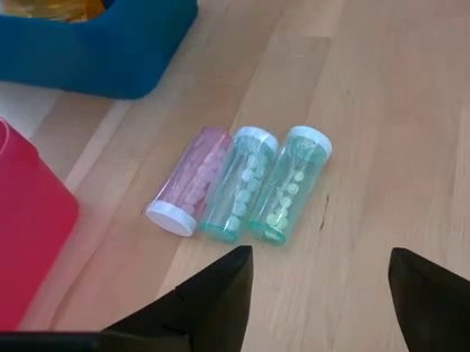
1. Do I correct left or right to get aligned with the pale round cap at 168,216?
left
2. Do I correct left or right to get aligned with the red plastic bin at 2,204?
left
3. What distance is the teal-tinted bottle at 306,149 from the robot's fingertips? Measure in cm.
10.3
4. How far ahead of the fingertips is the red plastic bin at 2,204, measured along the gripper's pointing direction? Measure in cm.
5.8
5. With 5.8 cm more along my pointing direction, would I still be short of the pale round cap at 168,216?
yes
